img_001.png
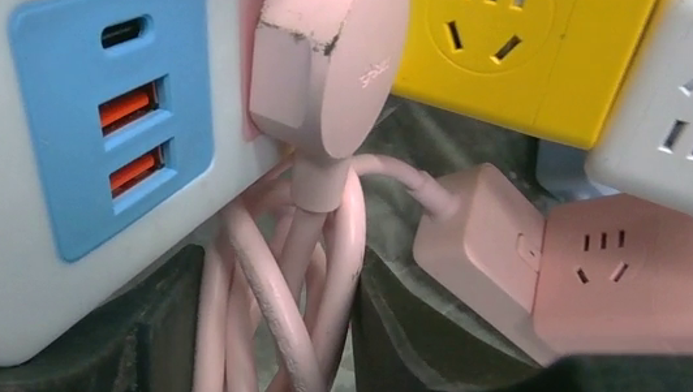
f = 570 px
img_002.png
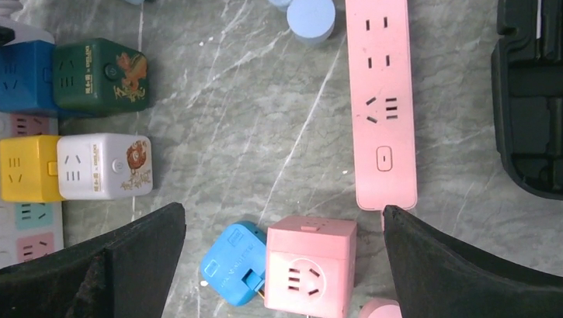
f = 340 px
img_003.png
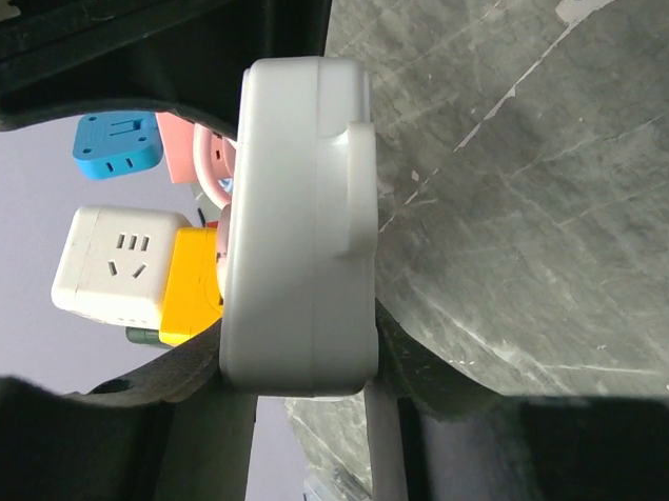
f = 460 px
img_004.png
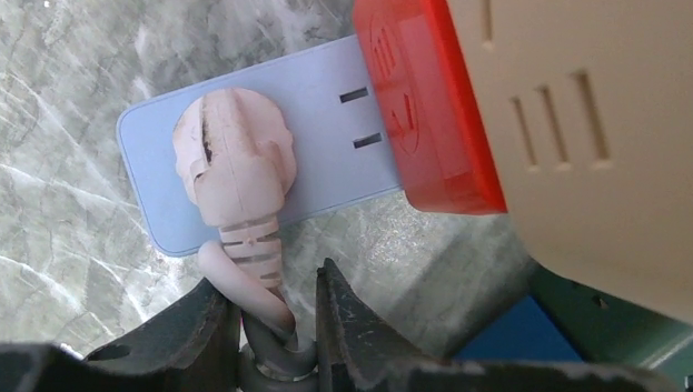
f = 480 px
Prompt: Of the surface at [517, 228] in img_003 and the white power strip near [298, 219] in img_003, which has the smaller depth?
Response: the white power strip near [298, 219] in img_003

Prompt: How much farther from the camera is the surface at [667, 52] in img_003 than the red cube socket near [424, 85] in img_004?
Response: 0.064 m

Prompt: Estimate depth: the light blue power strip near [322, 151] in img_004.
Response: approximately 0.161 m

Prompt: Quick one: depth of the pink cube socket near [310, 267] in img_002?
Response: approximately 0.229 m

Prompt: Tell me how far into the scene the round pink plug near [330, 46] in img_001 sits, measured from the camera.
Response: approximately 0.086 m

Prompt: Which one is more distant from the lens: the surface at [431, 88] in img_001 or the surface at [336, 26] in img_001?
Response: the surface at [431, 88] in img_001

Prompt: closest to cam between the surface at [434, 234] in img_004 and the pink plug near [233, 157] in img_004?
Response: the pink plug near [233, 157] in img_004

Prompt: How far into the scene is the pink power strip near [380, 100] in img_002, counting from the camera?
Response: approximately 0.245 m

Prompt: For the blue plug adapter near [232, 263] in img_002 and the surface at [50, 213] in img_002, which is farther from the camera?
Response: the surface at [50, 213] in img_002

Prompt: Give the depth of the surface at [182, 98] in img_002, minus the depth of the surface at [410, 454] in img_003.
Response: 0.269 m

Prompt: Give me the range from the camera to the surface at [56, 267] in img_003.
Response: approximately 0.610 m

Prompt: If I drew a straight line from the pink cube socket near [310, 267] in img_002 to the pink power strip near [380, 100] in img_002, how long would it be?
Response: approximately 0.129 m

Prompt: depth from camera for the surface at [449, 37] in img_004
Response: approximately 0.085 m

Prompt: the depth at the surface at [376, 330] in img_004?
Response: approximately 0.090 m

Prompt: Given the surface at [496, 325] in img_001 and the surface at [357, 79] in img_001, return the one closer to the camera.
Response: the surface at [357, 79] in img_001

